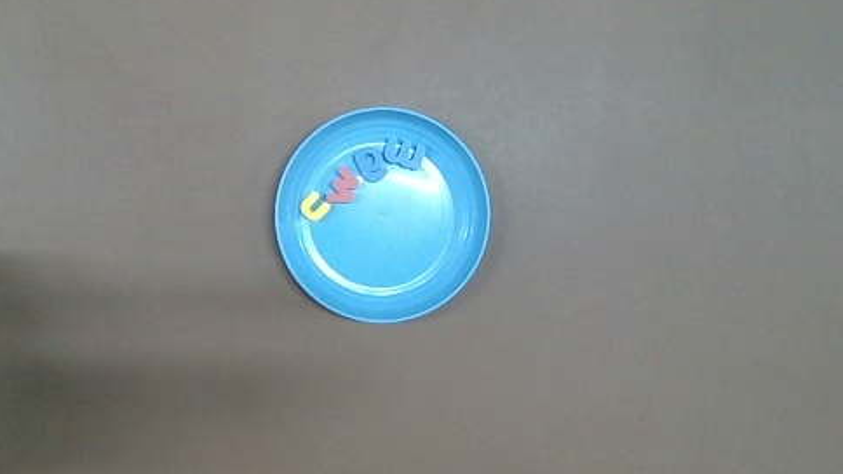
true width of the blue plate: 7.7 inches
